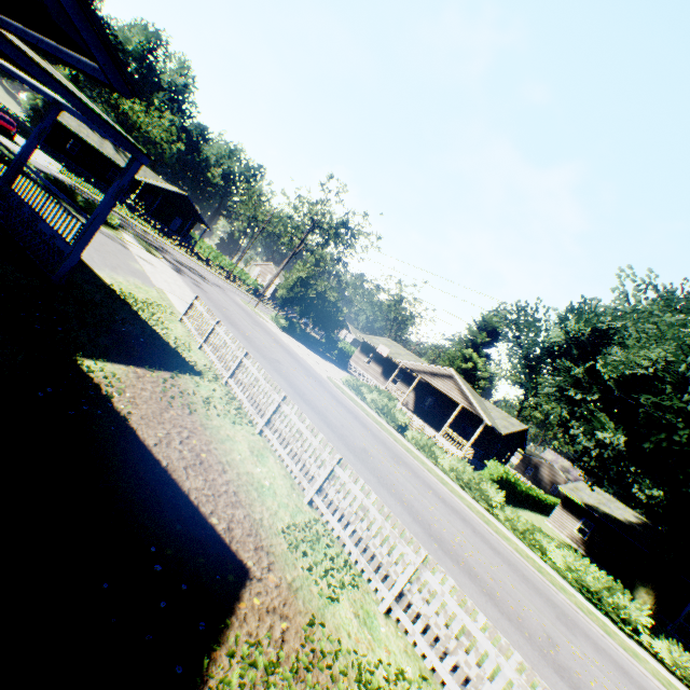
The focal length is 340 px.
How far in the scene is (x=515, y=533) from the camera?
1828cm

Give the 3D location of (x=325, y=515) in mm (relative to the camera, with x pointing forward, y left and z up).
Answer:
(7336, 424, -3634)

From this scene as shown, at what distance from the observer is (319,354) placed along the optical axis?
130 ft

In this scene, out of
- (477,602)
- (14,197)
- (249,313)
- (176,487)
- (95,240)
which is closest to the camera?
(176,487)

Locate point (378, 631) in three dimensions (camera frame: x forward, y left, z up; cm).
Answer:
(552, -54, -458)

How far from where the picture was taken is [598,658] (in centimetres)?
1058

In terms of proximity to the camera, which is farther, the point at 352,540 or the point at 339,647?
the point at 352,540

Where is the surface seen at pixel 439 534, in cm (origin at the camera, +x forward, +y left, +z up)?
(1137, -311, -623)

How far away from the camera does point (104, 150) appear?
46656 mm

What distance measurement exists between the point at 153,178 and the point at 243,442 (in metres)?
60.5

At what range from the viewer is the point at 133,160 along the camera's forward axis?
9.46 metres

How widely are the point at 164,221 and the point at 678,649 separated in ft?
221

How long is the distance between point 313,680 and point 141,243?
30.0 meters

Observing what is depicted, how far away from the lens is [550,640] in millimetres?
9430

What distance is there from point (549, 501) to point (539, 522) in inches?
472

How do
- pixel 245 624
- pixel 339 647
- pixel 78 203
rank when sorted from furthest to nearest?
pixel 78 203 → pixel 339 647 → pixel 245 624

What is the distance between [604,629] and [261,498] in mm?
15689

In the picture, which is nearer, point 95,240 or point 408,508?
point 408,508

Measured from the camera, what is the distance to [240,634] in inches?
156

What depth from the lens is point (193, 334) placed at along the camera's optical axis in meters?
13.3

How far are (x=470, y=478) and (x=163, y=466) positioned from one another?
18.7 metres

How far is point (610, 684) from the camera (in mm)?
9406

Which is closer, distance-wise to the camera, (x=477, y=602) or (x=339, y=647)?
(x=339, y=647)
